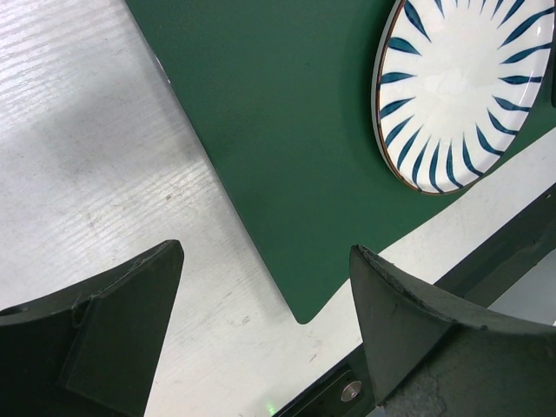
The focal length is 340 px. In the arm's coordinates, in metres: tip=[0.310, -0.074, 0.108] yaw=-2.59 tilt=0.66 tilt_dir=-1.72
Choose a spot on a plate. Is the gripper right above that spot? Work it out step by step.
Plate: at (460, 67)
Going straight down, the gripper lands at: (206, 188)
Error right in the picture ≈ 0.218 m
Error up in the picture ≈ 0.076 m
Picture right, in the arm's axes = (cos(yaw), sin(yaw)) = (cos(-2.59), sin(-2.59)) = (-0.852, -0.524)
Picture up, in the arm's axes = (-sin(yaw), cos(yaw)) = (0.524, -0.852)
Move = error right × picture right + error up × picture up = 0.218 × (-0.852, -0.524) + 0.076 × (0.524, -0.852) = (-0.146, -0.179) m
Target = tip + move = (0.310, -0.074) + (-0.146, -0.179) = (0.164, -0.253) m
Distance to move = √((-0.146)² + (-0.179)²) = 0.231 m
Lined up (within 0.02 m)? 0.231 ≥ 0.02, so no
